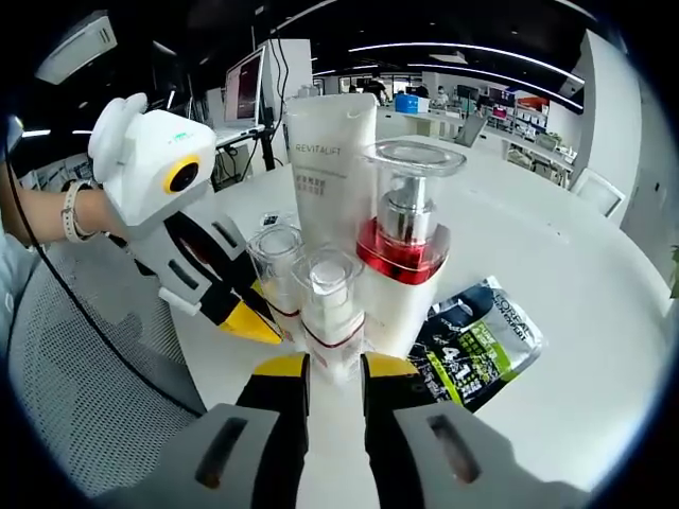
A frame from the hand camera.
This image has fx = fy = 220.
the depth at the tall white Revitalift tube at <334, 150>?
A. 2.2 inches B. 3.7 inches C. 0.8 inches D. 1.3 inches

B

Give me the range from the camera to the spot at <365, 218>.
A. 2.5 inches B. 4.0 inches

B

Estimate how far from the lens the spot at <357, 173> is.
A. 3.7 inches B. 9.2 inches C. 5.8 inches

A

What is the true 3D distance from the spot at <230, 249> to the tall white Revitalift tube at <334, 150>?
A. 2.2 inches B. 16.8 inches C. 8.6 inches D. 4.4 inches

D

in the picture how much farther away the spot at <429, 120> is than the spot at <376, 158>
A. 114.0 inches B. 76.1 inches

B

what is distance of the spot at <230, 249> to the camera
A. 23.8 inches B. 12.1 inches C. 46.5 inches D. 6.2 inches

D

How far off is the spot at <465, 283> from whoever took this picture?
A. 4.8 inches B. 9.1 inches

B

